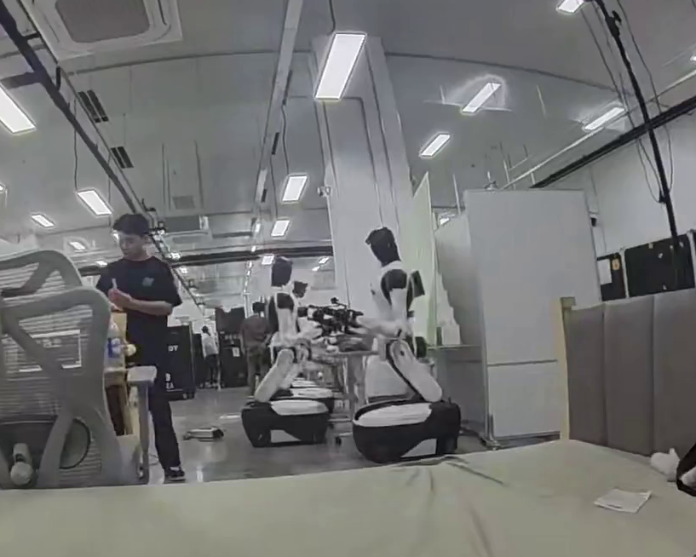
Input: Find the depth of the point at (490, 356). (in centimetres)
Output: Looks like 327.0 centimetres.
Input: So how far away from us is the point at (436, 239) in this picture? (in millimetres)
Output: Estimated at 4281 millimetres.
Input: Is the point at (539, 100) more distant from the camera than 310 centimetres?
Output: yes
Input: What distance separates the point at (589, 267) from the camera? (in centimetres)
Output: About 340.8 centimetres.
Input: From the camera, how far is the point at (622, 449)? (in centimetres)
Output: The point at (622, 449) sits about 101.6 centimetres away.
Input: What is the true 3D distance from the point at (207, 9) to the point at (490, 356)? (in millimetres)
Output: 4707 millimetres or so.
